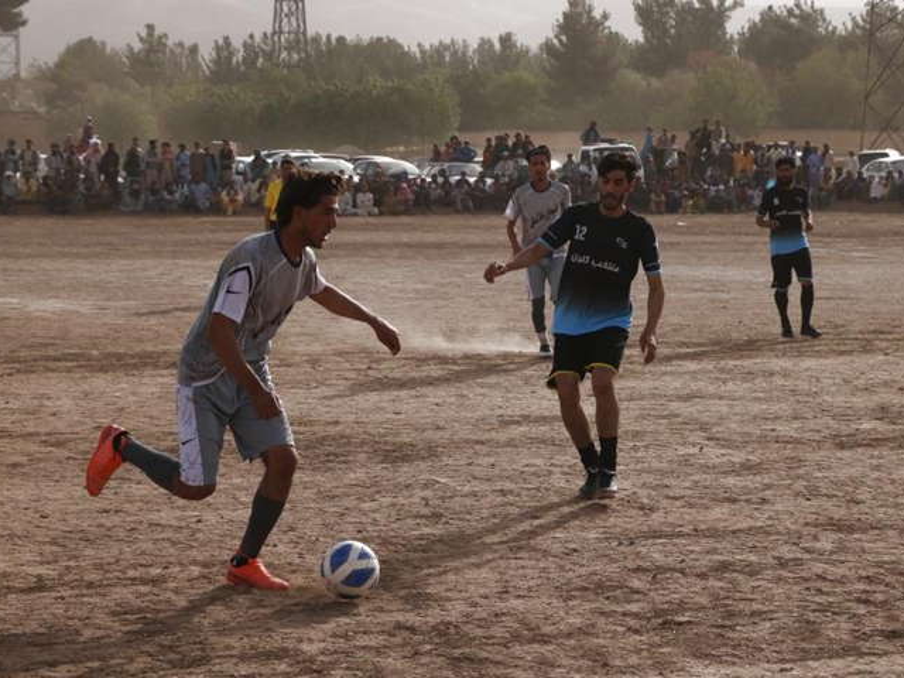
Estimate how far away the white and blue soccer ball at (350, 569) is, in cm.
696.1
